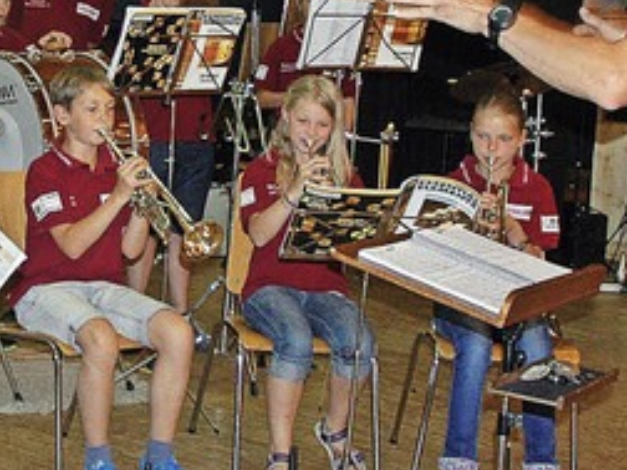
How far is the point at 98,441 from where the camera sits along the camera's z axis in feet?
17.1

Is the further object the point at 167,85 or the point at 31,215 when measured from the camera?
the point at 167,85

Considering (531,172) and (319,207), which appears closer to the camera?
(319,207)

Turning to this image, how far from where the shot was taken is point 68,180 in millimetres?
5359

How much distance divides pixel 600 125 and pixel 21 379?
444cm

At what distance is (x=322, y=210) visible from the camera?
4.74 metres

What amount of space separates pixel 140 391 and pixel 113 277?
111 centimetres

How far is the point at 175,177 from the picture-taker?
7.81 m

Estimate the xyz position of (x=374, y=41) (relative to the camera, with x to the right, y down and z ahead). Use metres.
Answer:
(0.25, -0.80, 7.33)

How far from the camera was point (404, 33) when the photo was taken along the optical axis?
24.4 feet

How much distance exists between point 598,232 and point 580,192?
378mm

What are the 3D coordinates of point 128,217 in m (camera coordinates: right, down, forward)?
(-0.59, -0.05, 5.57)

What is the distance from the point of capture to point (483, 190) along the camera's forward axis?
5.57 meters

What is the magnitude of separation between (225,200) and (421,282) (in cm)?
557

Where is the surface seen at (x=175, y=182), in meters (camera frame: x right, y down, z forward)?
(-0.61, -0.23, 7.80)

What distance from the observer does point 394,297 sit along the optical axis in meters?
8.61

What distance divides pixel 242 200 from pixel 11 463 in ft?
3.72

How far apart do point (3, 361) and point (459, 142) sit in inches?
194

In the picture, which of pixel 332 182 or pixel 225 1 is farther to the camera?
pixel 225 1

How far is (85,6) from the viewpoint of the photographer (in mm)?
8042

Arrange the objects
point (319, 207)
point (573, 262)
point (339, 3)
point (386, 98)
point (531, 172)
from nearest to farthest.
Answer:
point (319, 207) < point (531, 172) < point (339, 3) < point (573, 262) < point (386, 98)

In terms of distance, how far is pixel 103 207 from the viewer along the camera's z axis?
16.9ft

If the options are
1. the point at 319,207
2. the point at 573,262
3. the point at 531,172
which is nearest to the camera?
the point at 319,207
